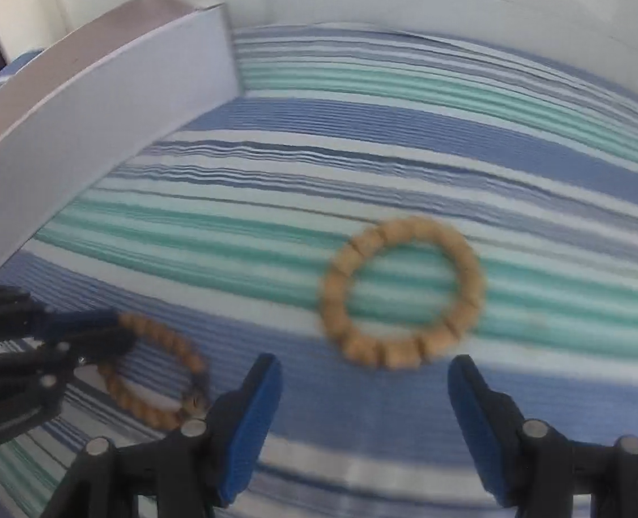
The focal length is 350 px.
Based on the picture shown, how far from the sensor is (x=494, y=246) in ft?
0.61

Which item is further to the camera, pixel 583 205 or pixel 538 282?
pixel 583 205

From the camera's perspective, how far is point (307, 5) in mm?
380

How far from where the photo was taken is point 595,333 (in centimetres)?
14.6

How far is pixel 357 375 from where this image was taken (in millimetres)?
157

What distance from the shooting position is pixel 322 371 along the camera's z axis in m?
0.16

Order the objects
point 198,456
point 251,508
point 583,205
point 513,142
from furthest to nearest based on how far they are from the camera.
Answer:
point 513,142
point 583,205
point 251,508
point 198,456

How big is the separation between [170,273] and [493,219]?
20.3cm

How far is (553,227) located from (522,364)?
9.9 centimetres

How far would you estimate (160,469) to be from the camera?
6.2 cm

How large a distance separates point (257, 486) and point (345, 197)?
0.562 ft

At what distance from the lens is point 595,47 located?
27.0cm

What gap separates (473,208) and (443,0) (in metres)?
0.31

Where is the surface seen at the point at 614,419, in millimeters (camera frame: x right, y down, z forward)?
(151, 85, 118)

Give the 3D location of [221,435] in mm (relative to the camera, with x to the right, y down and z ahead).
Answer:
(-25, 43, 77)

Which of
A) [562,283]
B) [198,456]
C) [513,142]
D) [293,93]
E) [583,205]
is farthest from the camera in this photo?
[293,93]

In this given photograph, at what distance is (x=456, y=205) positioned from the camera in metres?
0.20

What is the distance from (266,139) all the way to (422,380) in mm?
204

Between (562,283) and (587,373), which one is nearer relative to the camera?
(587,373)

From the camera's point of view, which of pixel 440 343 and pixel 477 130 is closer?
pixel 440 343

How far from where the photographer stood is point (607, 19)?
0.755 feet

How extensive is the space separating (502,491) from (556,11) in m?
0.47

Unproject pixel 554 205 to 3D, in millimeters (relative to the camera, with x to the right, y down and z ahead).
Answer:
(159, -38, 197)
